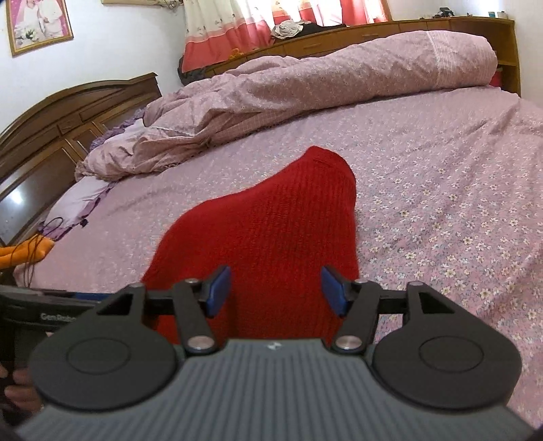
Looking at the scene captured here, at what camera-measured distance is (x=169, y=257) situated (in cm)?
21.6

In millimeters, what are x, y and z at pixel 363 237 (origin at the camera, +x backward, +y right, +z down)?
(-277, 101, 32)

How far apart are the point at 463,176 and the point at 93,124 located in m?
1.852

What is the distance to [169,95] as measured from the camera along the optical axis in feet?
3.732

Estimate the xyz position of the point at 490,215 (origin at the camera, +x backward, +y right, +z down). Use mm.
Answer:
(-216, 253, 6)

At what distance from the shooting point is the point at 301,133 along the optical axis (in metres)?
0.623

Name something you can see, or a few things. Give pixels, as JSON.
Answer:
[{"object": "dark wooden headboard", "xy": [61, 112]}]

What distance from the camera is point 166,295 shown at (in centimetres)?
8.4

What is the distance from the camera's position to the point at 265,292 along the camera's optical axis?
0.526 ft

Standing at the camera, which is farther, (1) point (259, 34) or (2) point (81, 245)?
(1) point (259, 34)

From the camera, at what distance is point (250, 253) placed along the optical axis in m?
0.182

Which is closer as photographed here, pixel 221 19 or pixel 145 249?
pixel 145 249

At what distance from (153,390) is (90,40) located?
7.570 ft

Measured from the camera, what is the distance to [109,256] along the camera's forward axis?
0.435 m

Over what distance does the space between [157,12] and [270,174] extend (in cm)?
287.7

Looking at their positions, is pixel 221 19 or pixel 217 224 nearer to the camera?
pixel 217 224

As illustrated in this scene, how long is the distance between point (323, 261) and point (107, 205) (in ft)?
2.766

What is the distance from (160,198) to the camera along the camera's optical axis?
0.589 m
